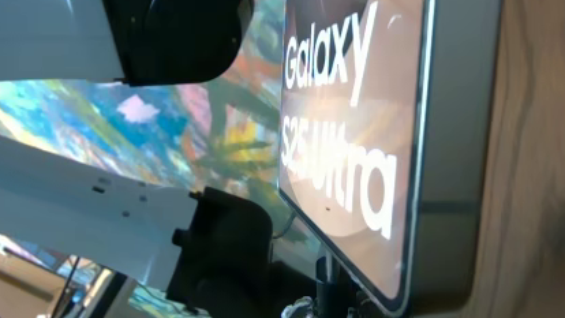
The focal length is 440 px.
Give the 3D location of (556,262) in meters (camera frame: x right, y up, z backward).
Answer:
(0.168, -0.064, -0.255)

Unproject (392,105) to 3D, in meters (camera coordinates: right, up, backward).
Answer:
(0.013, 0.006, -0.049)

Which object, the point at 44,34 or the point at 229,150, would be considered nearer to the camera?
the point at 44,34

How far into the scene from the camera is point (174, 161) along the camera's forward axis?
1414mm

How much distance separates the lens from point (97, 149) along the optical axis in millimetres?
1517

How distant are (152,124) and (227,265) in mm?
1062

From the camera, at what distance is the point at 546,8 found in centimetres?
41.3

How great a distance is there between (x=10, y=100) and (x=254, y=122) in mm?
869

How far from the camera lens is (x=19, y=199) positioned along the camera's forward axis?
11.55 inches

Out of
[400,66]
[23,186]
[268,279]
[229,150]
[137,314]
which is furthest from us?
[137,314]

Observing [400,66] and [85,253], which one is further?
[85,253]

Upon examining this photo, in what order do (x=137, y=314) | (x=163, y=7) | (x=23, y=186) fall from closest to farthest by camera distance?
(x=163, y=7) → (x=23, y=186) → (x=137, y=314)

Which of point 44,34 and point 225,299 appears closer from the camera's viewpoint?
point 44,34

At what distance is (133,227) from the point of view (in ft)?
1.011

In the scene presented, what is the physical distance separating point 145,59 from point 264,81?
2.651 feet

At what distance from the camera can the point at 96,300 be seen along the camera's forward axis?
4.590 feet

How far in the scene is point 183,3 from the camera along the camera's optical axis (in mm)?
214

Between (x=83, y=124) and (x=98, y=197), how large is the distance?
124.2 cm

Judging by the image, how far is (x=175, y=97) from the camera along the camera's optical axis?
3.932ft

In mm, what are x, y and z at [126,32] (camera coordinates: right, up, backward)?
(-75, 61, -223)

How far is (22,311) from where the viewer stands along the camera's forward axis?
3534mm

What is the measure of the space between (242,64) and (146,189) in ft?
2.367

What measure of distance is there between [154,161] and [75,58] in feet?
4.117
